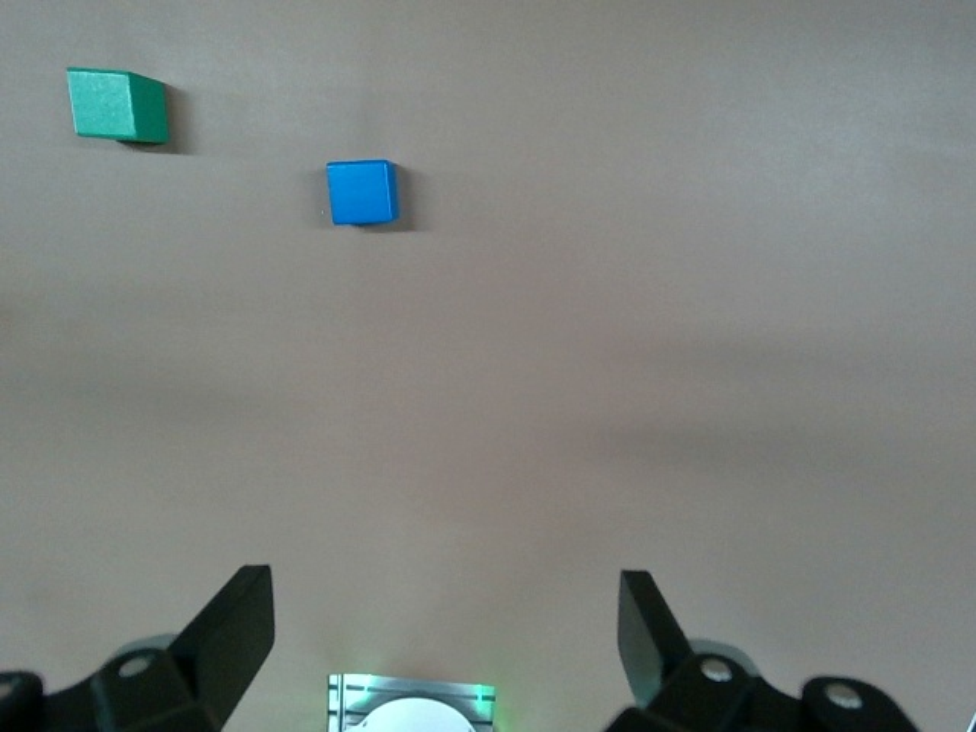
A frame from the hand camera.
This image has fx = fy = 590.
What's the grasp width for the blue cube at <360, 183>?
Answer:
About 5.4 cm.
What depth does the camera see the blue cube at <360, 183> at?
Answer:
48.1 cm from the camera.
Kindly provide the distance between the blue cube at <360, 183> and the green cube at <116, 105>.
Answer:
Somewhere around 19.8 cm.
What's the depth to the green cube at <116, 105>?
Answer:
The camera is 46.1 cm from the green cube at <116, 105>.
